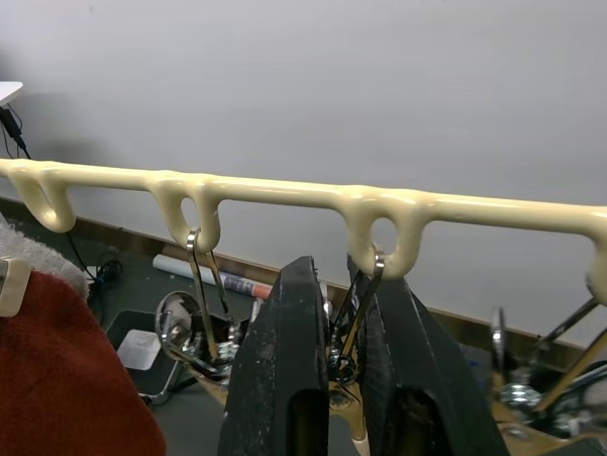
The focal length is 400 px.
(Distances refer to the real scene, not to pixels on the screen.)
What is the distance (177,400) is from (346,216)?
949mm

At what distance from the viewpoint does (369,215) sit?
7.0 centimetres

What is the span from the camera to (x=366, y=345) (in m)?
0.08

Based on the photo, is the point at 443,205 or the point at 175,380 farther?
the point at 175,380

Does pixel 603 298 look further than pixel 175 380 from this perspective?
No

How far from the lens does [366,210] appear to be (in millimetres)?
70

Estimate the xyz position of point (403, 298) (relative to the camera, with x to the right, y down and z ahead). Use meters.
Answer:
(0.019, 0.014, 0.076)

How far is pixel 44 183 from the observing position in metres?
0.09

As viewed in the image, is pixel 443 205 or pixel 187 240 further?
pixel 187 240

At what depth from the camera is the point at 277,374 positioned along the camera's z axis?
0.06 metres

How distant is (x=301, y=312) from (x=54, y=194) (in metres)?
0.06

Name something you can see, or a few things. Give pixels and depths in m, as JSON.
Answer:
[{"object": "metal clip", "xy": [344, 333], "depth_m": 0.086}]

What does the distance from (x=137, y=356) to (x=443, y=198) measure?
99.5 centimetres

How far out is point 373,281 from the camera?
0.248ft

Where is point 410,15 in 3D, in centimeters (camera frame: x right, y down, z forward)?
(18.1, -35.8, 65.7)

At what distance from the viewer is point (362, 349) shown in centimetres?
8.0

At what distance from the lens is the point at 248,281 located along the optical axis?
1092 millimetres

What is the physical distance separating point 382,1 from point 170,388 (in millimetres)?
891
